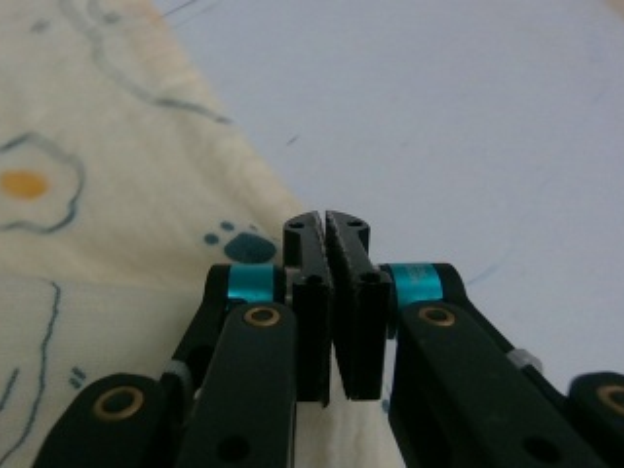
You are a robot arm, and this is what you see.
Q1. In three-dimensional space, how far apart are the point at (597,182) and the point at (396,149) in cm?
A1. Roughly 8.7 cm

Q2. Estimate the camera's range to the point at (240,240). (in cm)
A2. Roughly 11.6 cm

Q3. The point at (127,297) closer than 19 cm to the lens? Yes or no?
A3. Yes

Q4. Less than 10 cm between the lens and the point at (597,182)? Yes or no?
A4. No

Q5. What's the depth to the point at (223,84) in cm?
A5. Roughly 13.2 cm

